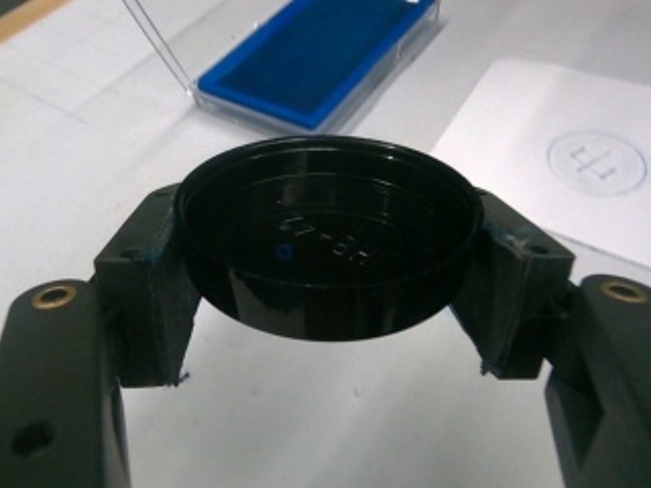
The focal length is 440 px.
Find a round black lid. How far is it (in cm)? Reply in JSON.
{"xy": [326, 245], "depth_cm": 9.6}
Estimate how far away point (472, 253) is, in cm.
8.2
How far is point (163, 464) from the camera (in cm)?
15.0
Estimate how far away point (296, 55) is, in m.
0.255
